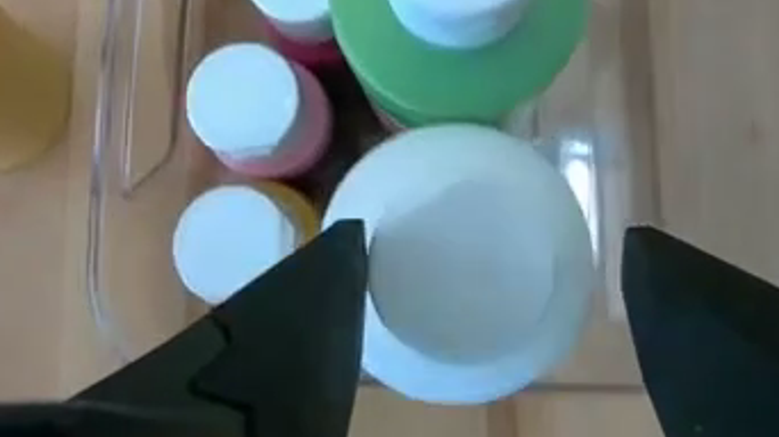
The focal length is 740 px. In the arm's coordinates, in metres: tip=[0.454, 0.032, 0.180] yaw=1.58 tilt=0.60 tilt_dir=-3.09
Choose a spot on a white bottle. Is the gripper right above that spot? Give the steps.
White bottle: pixel (470, 276)
Going straight down, the gripper lands at: (497, 254)
Error right in the picture: about -0.005 m
Error up in the picture: about -0.003 m
Picture right, in the arm's axes = (cos(yaw), sin(yaw)) = (cos(1.58), sin(1.58)) = (-0.009, 1.000)
Picture up, in the arm's axes = (-sin(yaw), cos(yaw)) = (-1.000, -0.009)
Move = error right * picture right + error up * picture up = -0.005 * (-0.009, 1.000) + (-0.003) * (-1.000, -0.009) = (0.003, -0.005) m
Goal = tip + move = (0.454, 0.032) + (0.003, -0.005) = (0.457, 0.027) m
Length of the move = sqrt(0.003^2 + (-0.005)^2) = 0.006 m
Lined up (within 0.02 m)? 0.006 < 0.02, so yes
